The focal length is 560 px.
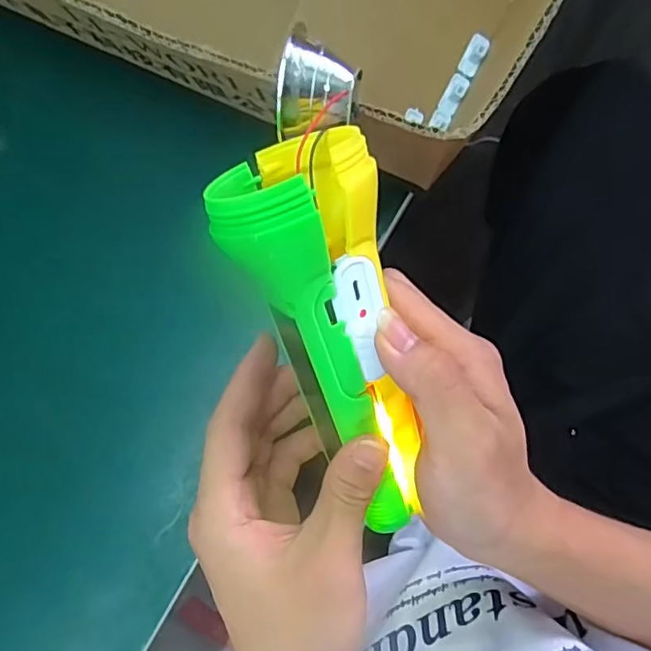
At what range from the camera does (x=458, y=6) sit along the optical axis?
316mm

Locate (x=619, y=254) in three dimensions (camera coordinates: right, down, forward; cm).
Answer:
(19.9, -4.6, 41.0)

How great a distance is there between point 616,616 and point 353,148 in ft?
0.712

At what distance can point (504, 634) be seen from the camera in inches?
9.78

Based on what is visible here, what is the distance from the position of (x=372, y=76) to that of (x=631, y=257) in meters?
0.224

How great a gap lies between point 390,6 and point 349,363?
0.696 feet

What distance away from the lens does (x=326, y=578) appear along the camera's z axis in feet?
0.647

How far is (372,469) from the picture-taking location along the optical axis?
208mm

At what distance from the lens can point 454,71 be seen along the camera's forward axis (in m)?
0.315

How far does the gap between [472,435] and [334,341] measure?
2.28 inches

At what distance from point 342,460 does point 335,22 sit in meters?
0.230

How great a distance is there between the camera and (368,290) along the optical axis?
198mm

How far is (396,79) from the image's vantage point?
31.5 cm

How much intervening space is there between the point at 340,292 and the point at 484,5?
21.3 centimetres

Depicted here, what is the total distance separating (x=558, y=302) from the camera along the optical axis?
1.374ft

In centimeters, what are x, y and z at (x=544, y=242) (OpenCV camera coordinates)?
(15.6, -5.6, 42.8)

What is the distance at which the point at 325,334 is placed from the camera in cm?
19.1

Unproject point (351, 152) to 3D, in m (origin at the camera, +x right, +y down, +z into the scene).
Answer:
(0.007, -0.053, 0.182)
